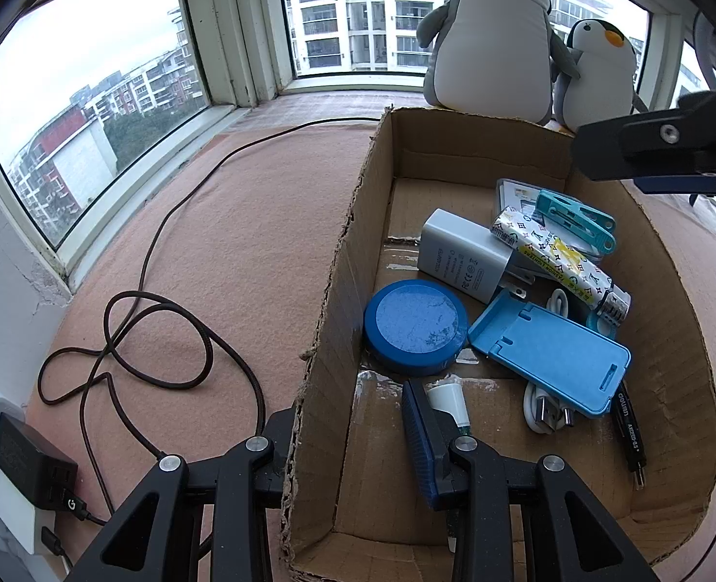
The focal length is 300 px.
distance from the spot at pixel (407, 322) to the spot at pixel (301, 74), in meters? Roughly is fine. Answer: Straight line: 0.54 m.
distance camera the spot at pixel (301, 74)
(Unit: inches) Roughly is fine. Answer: Somewhere near 17 in.
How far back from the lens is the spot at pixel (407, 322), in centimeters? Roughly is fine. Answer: I'd estimate 14 cm.
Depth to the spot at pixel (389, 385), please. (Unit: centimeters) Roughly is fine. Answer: It's about 13 cm away.
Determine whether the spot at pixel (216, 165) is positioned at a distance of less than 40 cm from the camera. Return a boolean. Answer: true
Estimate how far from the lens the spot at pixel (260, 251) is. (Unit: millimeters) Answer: 198 mm.
